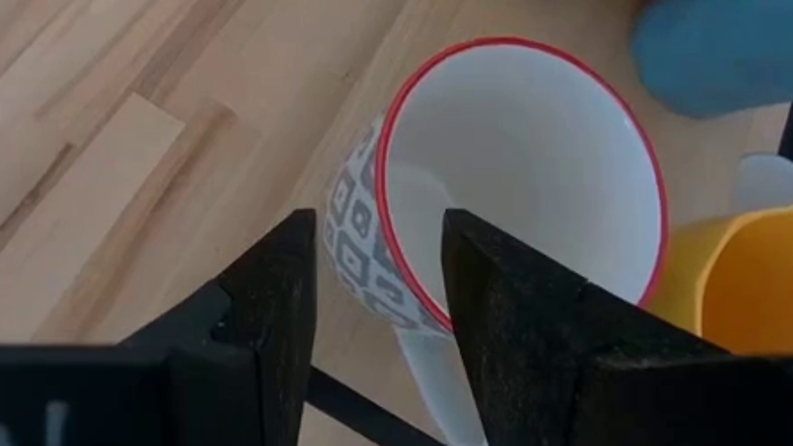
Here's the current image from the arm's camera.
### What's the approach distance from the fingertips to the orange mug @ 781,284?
about 8.2 cm

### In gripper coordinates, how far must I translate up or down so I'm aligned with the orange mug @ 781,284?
6.5 cm down

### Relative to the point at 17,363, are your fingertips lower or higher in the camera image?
higher

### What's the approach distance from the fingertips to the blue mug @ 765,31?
about 13.7 cm

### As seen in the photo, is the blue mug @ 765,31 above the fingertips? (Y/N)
Y

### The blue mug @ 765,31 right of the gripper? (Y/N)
Y

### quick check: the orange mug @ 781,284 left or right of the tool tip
right

